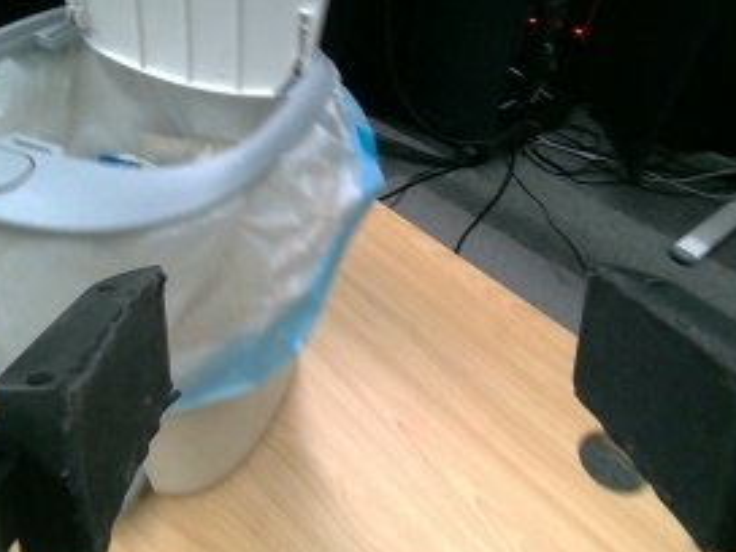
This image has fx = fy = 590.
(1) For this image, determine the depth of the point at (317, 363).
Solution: 19 inches
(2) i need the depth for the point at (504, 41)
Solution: 65 inches
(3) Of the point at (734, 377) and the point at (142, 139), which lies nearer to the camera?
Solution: the point at (734, 377)
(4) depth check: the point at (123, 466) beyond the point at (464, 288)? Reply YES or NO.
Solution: NO
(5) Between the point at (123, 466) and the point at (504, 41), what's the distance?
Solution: 69 inches
